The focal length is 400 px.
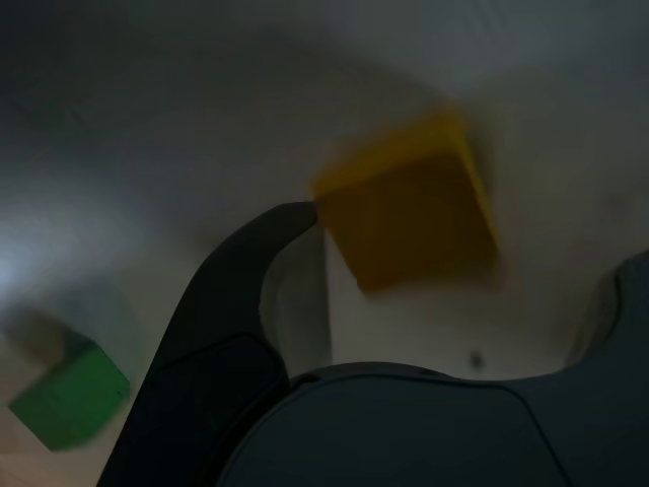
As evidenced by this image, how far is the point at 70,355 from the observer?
0.251 metres

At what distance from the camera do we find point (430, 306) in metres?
0.159

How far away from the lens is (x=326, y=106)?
0.135 metres

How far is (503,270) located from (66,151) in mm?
192

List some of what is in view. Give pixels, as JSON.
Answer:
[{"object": "yellow cube", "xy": [411, 213]}]

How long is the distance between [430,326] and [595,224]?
7.0 cm

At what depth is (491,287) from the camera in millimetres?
148

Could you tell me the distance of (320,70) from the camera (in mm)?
131

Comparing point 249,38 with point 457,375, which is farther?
point 457,375

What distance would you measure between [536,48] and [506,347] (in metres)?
0.108

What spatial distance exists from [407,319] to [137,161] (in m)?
0.133

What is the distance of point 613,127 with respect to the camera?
0.373 ft

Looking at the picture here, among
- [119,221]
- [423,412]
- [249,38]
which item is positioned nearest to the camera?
[423,412]

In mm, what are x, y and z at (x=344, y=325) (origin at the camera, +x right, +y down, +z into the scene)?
(10, 36, 176)

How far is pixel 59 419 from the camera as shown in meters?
0.210

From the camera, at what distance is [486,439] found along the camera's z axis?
0.052 m

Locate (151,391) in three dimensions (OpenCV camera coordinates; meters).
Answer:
(-0.029, 0.025, 0.067)

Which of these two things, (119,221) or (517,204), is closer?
(517,204)
